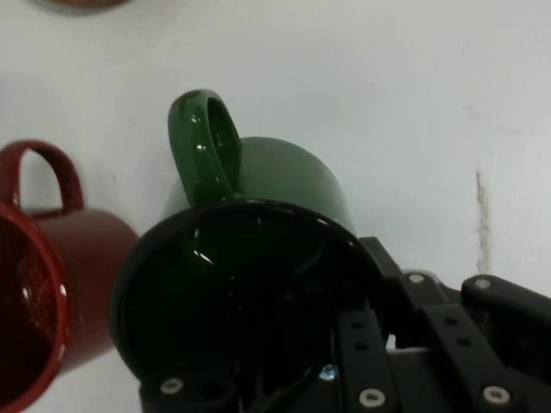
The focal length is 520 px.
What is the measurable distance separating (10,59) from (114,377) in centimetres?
19.7

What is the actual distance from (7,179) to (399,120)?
189mm

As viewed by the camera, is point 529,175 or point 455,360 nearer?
point 455,360

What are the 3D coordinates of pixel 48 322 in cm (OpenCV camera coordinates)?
(-12.9, 6.6, 29.9)

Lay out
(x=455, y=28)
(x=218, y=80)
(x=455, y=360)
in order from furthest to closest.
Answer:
(x=218, y=80) → (x=455, y=28) → (x=455, y=360)

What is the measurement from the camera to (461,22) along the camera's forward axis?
0.852ft

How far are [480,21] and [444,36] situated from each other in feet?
0.059

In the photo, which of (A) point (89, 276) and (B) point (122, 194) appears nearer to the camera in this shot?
(A) point (89, 276)

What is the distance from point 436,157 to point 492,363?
0.574 ft

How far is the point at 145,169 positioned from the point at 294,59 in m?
0.103

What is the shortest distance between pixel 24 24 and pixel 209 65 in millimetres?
118

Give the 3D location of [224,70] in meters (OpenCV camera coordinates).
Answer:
(-0.028, -0.074, 0.286)

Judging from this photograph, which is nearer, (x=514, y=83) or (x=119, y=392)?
(x=514, y=83)

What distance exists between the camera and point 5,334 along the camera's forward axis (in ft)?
0.929

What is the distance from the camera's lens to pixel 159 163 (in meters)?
0.294

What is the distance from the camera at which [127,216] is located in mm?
298

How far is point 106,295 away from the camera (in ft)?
0.816

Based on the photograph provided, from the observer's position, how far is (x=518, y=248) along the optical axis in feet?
0.843

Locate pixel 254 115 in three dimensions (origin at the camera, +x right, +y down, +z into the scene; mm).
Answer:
(-12, -49, 283)

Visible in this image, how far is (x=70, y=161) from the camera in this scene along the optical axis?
0.936 ft

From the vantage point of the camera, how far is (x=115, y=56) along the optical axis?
0.979 ft

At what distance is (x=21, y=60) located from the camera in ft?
1.019

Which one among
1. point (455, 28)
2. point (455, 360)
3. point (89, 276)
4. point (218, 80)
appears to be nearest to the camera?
point (455, 360)
